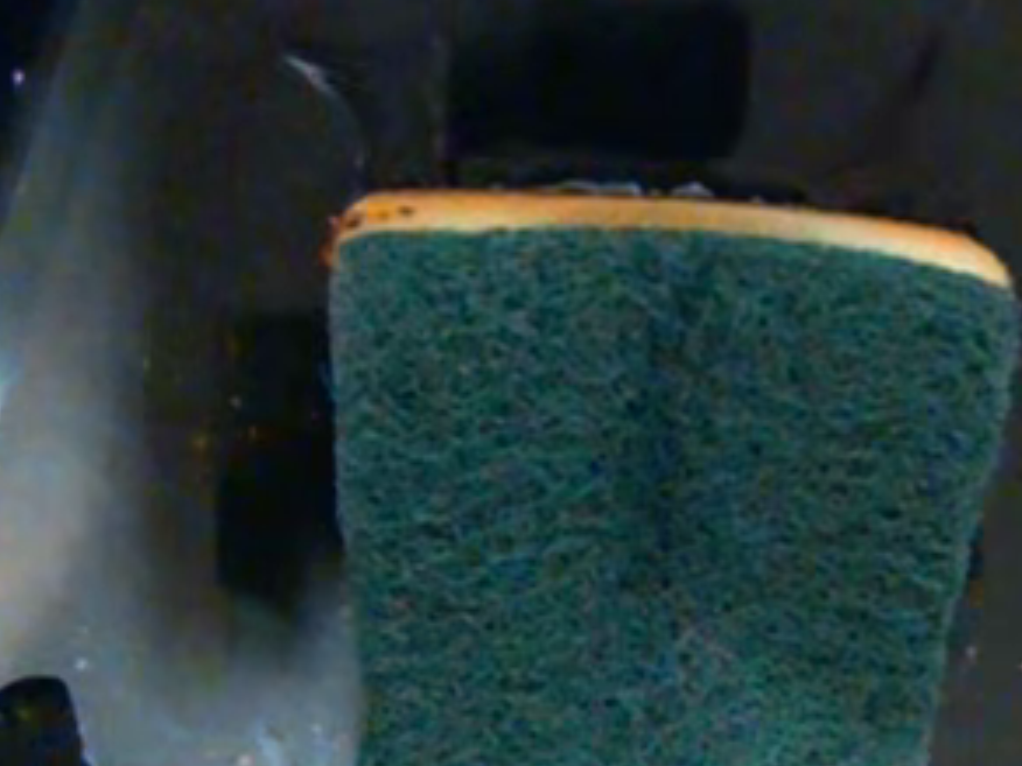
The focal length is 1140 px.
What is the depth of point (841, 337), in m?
0.09
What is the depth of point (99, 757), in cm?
12.7
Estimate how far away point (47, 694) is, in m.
0.09
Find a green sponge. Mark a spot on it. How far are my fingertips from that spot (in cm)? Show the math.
Where the fingertips would meet: at (586, 747), depth ≈ 9.5 cm
Green sponge: at (673, 414), depth ≈ 9.0 cm
Ahead = object depth - fingertip depth = 9.0 - 9.5 = -0.5 cm
Right of the fingertips ≈ 0.7 cm
Down from the fingertips ≈ -2.8 cm
Total distance = sqrt(ahead^2 + right^2 + down^2) = sqrt((-0.5)^2 + 0.7^2 + (-2.8)^2) = 2.9 cm
